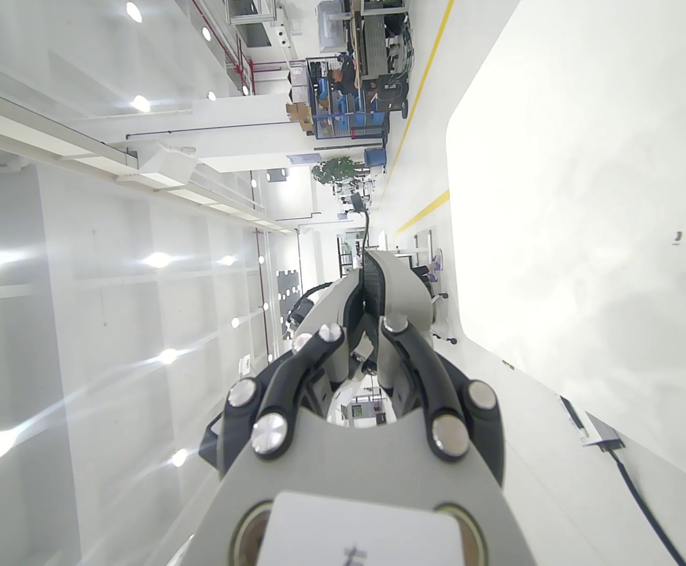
**Question:** Depth-wise, the spot at pixel [283, 384] or the spot at pixel [252, 307]: which comes first?
**Answer:** The spot at pixel [283, 384]

**Question:** So which is further, the spot at pixel [222, 176] or the spot at pixel [248, 198]?
**Answer:** The spot at pixel [248, 198]

**Question:** Give the depth of the spot at pixel [170, 435] relative to the camera. Roughly is fine.
**Answer:** 411 centimeters

**Question:** In this picture, how far from the camera is the spot at pixel [456, 33]? Roughly is fine.
**Answer:** 198 centimeters

**Question:** Please give distance of the spot at pixel [224, 185] from the spot at pixel [170, 435]. Roughly is fine.
**Answer:** 538 centimeters

